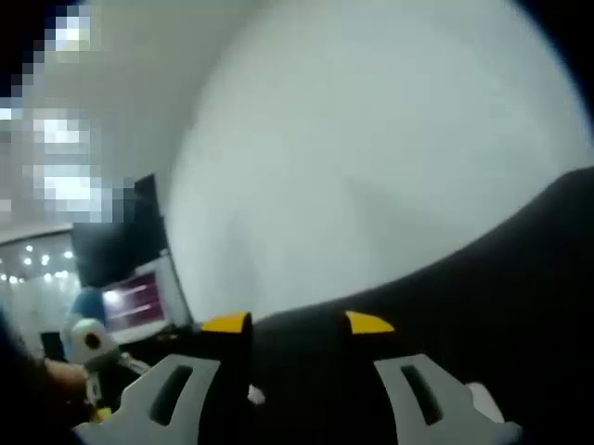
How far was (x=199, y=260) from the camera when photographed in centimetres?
140.6

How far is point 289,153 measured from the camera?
661 mm

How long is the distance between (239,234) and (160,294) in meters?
0.490

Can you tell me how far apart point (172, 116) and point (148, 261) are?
1.376 m

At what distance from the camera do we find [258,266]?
2.919 feet

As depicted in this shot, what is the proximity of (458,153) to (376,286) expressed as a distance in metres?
0.419

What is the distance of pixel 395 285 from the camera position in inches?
16.68

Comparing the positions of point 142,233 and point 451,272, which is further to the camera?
point 142,233

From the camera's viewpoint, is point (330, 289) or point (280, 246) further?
point (280, 246)

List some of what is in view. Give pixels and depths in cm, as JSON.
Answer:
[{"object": "monitor", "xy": [139, 301], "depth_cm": 57.4}]

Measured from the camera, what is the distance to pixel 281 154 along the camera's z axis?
2.248 ft

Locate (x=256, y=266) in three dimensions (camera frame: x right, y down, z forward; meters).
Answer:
(-0.194, 0.198, 0.898)

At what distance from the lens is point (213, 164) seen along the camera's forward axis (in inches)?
40.91

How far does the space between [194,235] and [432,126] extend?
156.8 cm

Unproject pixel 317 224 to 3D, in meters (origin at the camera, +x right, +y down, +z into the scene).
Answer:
(0.064, 0.001, 0.629)

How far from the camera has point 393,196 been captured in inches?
17.75

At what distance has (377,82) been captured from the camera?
40.0cm

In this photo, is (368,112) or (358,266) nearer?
(368,112)
